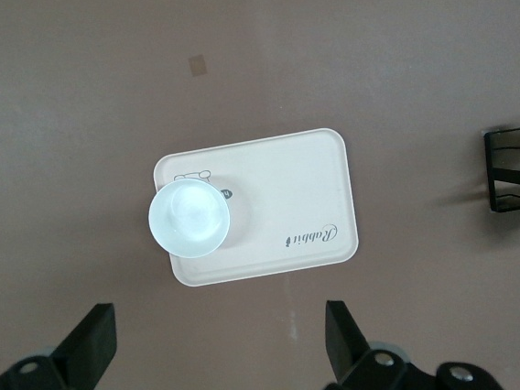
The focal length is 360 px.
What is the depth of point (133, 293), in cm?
59.4
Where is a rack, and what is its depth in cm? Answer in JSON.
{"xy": [503, 170], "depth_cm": 53.6}
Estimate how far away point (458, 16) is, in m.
0.54
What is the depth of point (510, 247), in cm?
58.2
